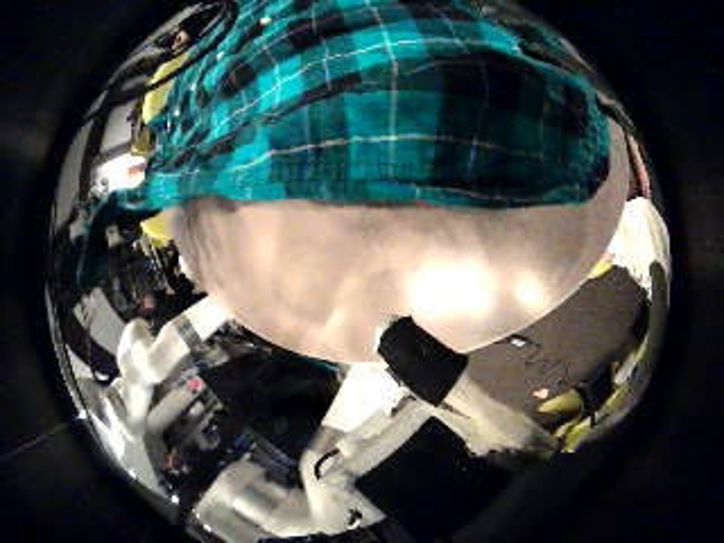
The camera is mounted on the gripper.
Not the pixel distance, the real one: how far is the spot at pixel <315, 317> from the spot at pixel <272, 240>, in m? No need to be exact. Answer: About 0.09 metres.
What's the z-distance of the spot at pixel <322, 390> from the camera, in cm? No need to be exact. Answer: About 32 centimetres.
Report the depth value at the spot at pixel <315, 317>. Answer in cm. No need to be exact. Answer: About 17 centimetres.
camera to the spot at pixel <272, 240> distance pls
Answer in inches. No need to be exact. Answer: About 6 inches.
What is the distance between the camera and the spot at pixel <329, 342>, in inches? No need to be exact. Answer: About 7 inches.
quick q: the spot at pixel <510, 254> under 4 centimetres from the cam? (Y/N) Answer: N.
